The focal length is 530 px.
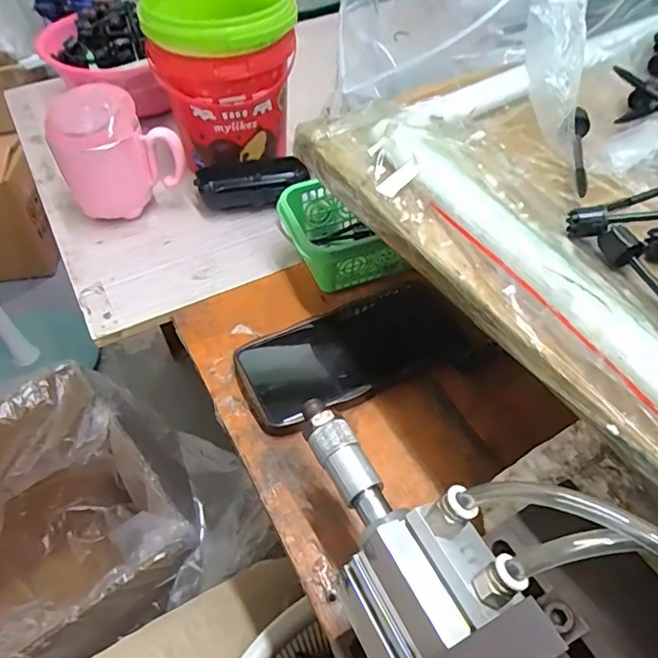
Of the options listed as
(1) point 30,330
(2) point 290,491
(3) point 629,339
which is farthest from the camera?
(1) point 30,330

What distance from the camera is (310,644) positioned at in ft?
1.526

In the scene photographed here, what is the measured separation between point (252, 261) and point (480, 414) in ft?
0.771

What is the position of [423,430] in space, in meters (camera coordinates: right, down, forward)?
(0.065, 0.070, 0.363)

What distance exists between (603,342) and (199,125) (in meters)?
0.413

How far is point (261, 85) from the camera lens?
486 mm

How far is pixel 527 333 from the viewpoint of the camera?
0.238 m

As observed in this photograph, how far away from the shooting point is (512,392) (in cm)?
36.8

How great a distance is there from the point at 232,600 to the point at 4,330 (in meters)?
1.056

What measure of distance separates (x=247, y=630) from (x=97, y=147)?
43.7 centimetres

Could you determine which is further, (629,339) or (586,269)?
(586,269)

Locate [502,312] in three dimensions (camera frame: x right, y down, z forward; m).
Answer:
(0.079, -0.007, 0.247)

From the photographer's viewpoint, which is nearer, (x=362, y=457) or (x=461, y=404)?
(x=362, y=457)

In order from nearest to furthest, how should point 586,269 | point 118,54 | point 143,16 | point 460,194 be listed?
point 586,269 → point 460,194 → point 143,16 → point 118,54

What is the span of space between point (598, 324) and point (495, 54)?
296 mm

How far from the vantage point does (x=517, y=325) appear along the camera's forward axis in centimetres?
24.1

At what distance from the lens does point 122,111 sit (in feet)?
1.488

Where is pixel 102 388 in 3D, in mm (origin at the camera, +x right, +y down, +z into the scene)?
(-293, 77, 678)

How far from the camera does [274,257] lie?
47.6cm

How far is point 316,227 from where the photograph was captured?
0.475 metres

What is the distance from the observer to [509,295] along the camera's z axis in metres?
0.248

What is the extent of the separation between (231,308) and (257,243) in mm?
81
